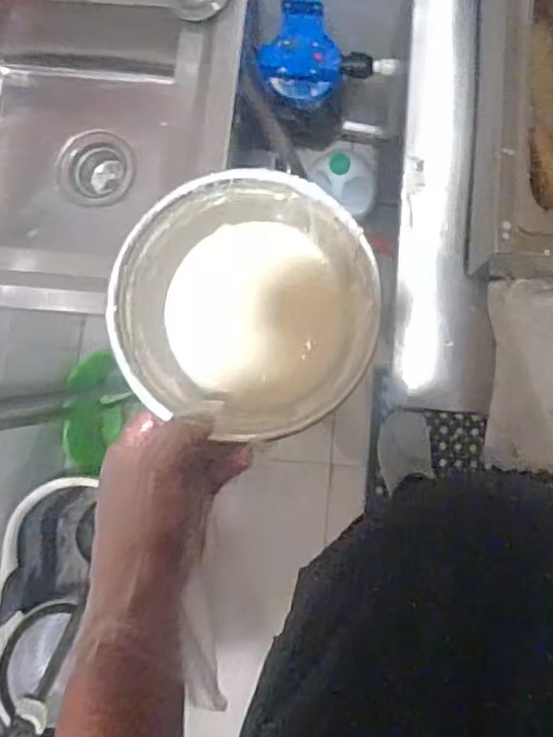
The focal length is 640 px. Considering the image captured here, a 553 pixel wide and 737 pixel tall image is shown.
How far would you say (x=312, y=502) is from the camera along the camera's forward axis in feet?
4.931

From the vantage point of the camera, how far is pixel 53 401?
1.454 metres

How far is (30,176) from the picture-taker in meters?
1.054

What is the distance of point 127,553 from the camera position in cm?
43.8

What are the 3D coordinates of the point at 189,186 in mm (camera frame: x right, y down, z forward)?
(-65, -141, 488)

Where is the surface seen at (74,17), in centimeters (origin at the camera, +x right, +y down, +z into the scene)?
(-33.3, -58.3, 103.5)

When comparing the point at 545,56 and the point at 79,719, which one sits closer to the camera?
the point at 79,719

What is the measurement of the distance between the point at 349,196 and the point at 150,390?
0.875 metres

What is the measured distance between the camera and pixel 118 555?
43.6 centimetres

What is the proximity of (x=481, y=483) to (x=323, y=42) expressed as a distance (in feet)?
2.416

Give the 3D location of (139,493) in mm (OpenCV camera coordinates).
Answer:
(-83, 74, 446)

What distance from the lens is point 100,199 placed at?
103.2 centimetres

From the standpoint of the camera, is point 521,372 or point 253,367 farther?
point 521,372

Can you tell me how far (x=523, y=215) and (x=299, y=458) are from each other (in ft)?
3.451

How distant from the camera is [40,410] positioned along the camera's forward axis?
143.0 cm

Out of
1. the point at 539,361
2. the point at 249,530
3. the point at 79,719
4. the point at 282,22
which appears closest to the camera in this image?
the point at 79,719

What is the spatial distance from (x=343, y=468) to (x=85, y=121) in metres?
0.912

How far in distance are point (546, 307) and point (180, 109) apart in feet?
1.660

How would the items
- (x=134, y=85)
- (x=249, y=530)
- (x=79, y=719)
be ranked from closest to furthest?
(x=79, y=719) < (x=134, y=85) < (x=249, y=530)

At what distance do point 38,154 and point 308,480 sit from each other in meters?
0.871

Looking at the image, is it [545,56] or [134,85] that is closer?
[545,56]

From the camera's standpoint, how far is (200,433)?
1.535ft

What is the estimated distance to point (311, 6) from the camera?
955 mm
